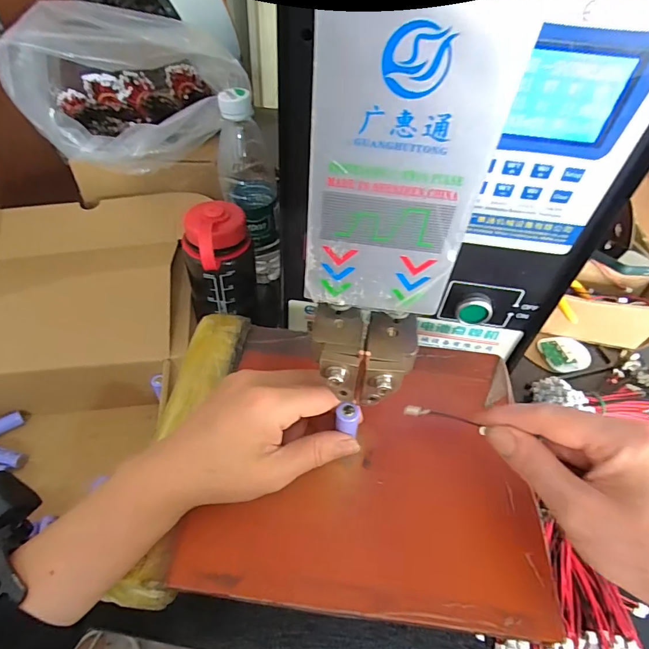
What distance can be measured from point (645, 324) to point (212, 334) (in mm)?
493

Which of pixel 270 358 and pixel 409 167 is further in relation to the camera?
pixel 270 358

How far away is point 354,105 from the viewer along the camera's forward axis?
0.15 m

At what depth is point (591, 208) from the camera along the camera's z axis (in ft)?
0.98

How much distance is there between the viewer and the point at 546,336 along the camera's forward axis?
0.56m

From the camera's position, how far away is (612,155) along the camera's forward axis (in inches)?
10.72

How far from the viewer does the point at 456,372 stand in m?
0.34

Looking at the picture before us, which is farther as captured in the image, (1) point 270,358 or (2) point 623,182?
(1) point 270,358

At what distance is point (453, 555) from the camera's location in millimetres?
249

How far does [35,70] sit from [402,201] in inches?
18.54

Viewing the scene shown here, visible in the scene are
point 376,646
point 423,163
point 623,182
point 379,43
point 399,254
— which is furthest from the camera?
point 376,646

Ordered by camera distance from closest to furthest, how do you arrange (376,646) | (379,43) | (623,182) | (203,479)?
(379,43), (203,479), (623,182), (376,646)

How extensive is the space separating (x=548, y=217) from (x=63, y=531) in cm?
36.1

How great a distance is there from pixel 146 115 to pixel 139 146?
123 mm

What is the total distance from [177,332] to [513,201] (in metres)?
0.31

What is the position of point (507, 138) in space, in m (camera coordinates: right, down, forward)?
(0.114, -0.116, 0.274)

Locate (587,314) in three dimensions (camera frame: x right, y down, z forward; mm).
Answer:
(323, -11, 535)

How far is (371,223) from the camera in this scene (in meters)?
0.18

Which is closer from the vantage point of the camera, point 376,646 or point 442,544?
point 442,544

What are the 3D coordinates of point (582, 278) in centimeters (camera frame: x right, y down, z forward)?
(32.6, -5.7, 55.1)

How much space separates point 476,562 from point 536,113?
0.27 meters

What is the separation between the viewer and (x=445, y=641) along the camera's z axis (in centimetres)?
31.7

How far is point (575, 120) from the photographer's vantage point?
0.26 m
